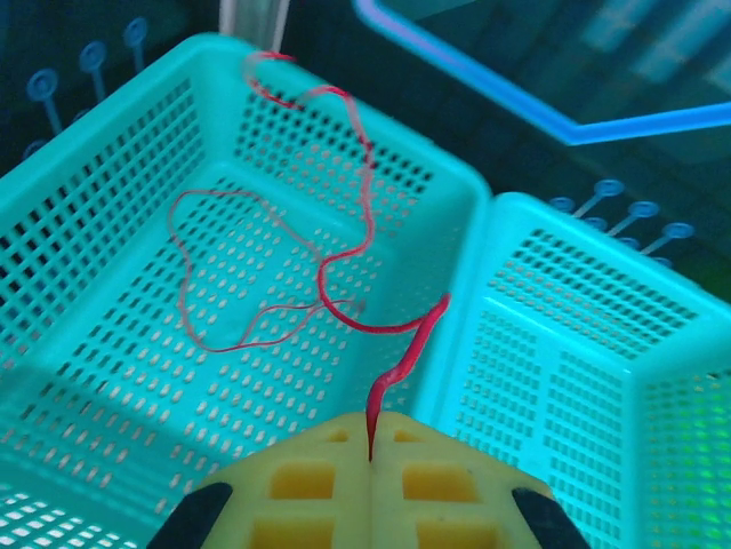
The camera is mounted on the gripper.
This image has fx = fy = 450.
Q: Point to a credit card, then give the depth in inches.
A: The camera can't see the credit card from here.
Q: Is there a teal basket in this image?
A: Yes.
